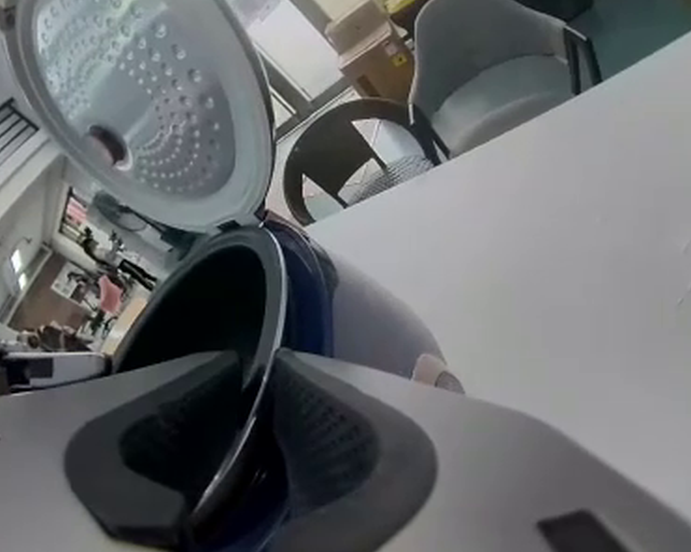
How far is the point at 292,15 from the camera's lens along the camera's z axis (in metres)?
2.364

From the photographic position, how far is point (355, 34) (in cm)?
211.8

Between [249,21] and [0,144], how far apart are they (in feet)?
16.126

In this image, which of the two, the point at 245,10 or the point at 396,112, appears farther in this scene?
the point at 245,10

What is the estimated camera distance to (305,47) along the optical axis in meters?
2.705

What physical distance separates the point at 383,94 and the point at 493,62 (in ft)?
5.586

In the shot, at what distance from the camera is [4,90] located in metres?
1.959

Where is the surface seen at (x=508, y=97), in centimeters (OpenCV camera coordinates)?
(58.4, -54.9, 83.4)

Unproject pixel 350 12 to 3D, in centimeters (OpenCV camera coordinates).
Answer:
(21.9, -236.8, 199.7)

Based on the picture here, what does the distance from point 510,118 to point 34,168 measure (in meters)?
6.058

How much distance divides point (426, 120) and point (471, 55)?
29.5 centimetres

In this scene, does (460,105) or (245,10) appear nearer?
(460,105)

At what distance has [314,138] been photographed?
1.143 metres

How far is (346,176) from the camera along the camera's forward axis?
1.269 meters

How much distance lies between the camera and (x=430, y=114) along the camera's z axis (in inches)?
37.42

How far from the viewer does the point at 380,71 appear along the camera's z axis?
6.945 feet

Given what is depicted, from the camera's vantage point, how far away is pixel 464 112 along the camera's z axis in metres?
0.935

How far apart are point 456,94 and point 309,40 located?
276.2 cm

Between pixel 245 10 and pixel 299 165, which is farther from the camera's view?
pixel 245 10

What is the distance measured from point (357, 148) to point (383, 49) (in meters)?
1.479

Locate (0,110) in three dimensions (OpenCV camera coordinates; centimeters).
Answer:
(-595.0, -272.8, 204.9)
